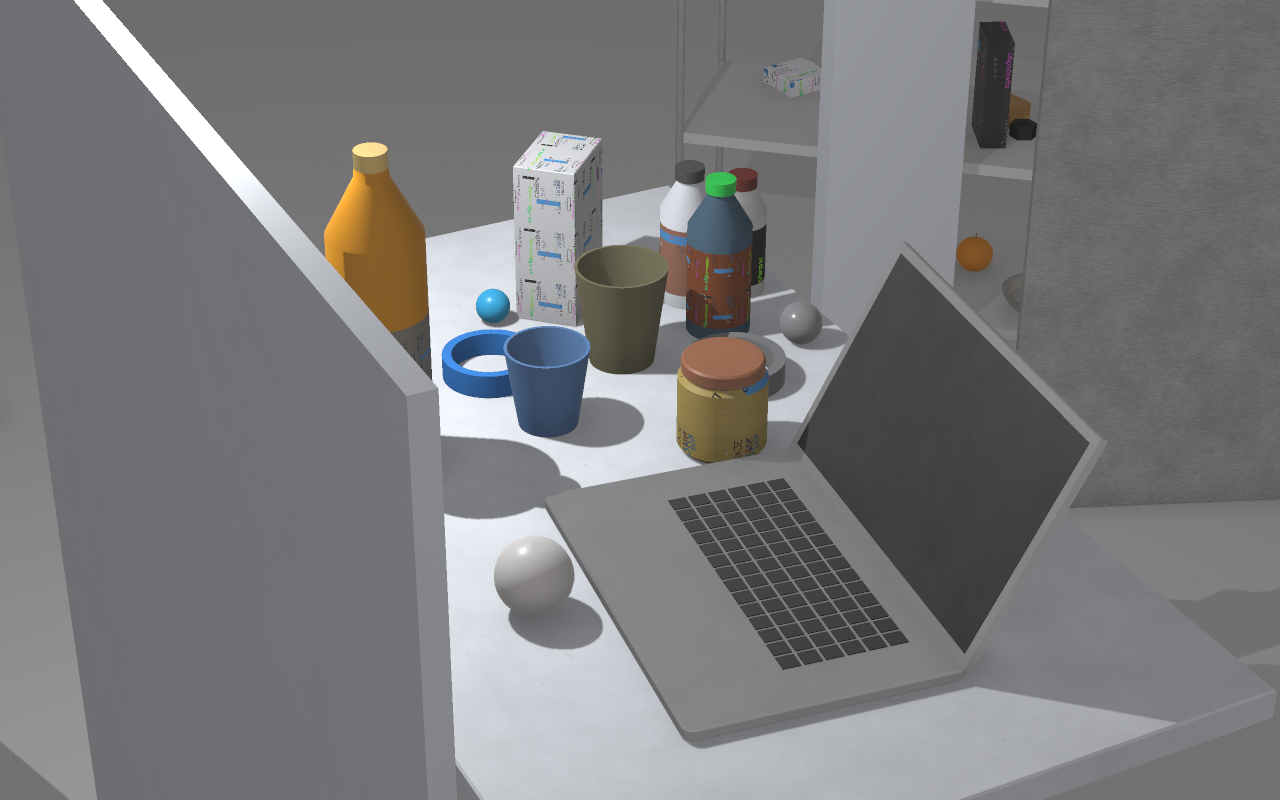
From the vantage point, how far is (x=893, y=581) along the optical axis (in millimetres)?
2028

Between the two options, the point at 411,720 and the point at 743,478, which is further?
the point at 743,478

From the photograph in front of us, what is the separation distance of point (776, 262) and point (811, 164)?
43.8cm

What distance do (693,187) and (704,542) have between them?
478 mm

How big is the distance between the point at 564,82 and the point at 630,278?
243.9cm

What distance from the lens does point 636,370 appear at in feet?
7.720

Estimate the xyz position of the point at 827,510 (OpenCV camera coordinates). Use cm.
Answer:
(16.6, 9.8, 212.2)

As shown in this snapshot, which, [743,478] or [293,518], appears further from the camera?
[743,478]

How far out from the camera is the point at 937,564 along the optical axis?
78.09 inches

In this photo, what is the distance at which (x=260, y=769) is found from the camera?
195.8 cm

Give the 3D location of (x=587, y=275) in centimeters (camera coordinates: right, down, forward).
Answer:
(-5.2, -12.2, 235.6)

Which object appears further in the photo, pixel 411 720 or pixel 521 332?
pixel 521 332

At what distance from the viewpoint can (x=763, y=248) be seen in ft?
8.108

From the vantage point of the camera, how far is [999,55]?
3.692 metres

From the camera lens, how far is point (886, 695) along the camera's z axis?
190.6 cm

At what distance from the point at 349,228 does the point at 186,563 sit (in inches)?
12.50

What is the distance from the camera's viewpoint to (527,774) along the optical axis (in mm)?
1826

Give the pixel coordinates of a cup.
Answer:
(621, 305)
